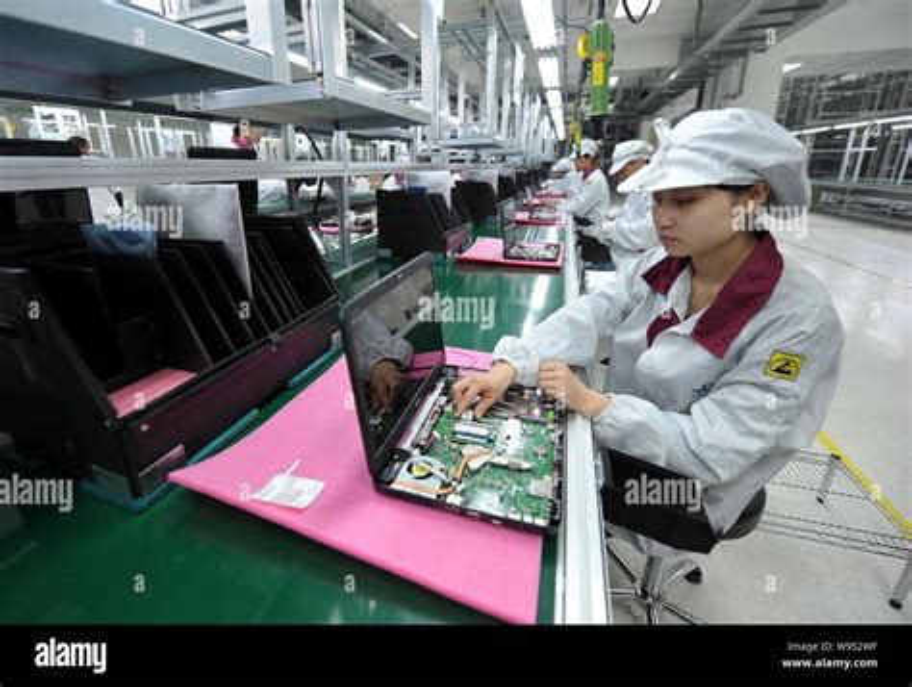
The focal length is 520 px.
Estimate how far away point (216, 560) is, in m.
0.564
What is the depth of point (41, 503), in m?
0.633
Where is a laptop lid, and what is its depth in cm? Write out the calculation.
Location: (393, 355)
Opposite edges: (374, 476), (408, 262)
Span in the image = √((408 - 374)² + (476 - 262)²) = 217 px
Actual span ≈ 29.3 cm
Depth = focal length × actual span / span in the image = 520 × 29.3 / 217 = 70.2 cm
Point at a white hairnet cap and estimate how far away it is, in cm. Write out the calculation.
Location: (728, 156)
Opposite edges: (624, 181), (807, 158)
Span in the image = √((807 - 624)² + (181 - 158)²) = 184 px
Actual span ≈ 26.3 cm
Depth = focal length × actual span / span in the image = 520 × 26.3 / 184 = 74.3 cm
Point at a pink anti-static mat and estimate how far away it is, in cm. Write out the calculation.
Location: (366, 510)
Opposite edges: (247, 437), (535, 591)
Span in the image = √((535 - 247)² + (591 - 437)²) = 327 px
Actual span ≈ 37.2 cm
Depth = focal length × actual span / span in the image = 520 × 37.2 / 327 = 59.2 cm
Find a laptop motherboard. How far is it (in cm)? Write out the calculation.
Location: (485, 457)
Opposite edges: (399, 443), (560, 466)
Span in the image = √((560 - 399)² + (466 - 443)²) = 163 px
Actual span ≈ 21.2 cm
Depth = focal length × actual span / span in the image = 520 × 21.2 / 163 = 67.6 cm
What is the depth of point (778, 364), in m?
0.741
